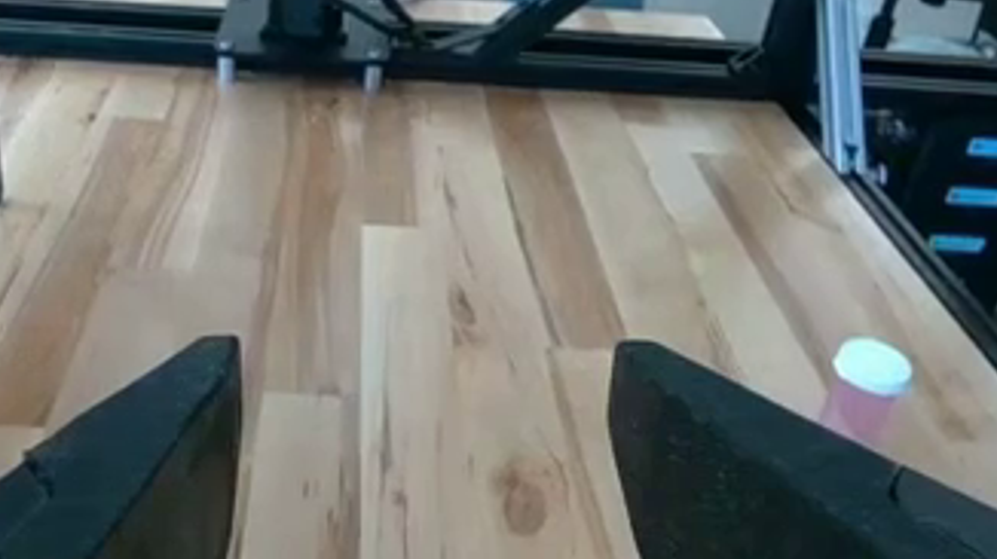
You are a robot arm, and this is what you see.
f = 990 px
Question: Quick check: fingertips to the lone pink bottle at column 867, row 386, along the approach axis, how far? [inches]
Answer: 9.6

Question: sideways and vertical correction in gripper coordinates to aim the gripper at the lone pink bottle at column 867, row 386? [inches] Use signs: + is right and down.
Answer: [+7.5, +5.5]

